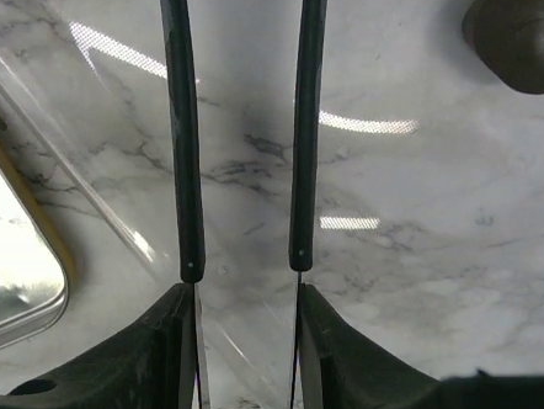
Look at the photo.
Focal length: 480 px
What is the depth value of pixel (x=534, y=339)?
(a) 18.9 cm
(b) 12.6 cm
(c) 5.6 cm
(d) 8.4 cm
a

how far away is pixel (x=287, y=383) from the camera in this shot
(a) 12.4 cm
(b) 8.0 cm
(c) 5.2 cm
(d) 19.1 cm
d

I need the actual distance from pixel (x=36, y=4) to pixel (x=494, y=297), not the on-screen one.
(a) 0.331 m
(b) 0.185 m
b

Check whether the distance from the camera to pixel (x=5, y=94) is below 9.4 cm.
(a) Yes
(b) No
b

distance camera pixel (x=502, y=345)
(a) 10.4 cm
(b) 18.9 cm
b

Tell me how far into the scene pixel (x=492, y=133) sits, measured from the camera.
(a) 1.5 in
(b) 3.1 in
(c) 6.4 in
c

